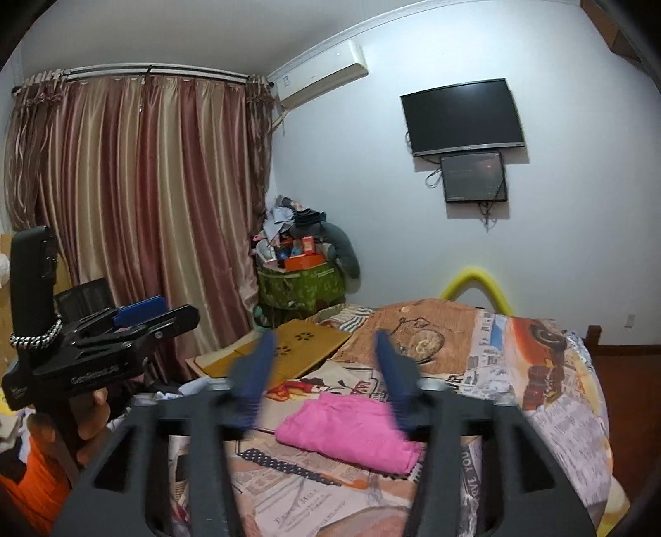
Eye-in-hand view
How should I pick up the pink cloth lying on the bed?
Pinch a raised fold of the fabric gently and lift it straight up so the bedding doesn't come along with it.
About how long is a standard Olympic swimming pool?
50 metres
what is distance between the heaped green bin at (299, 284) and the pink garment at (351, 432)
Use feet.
4.6 ft.
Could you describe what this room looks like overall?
It looks like a bedroom with a bed covered in a printed sheet, with a pink cloth lying on top. Striped curtains hang on the left, and an air conditioner and a dark screen are mounted on the pale walls. A green container piled with belongings stands in the corner, and a person's hand with another gripper device shows at the left edge.
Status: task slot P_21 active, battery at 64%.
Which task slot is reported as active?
P_21
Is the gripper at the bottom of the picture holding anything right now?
No, its jaws are open and nothing is held between them.
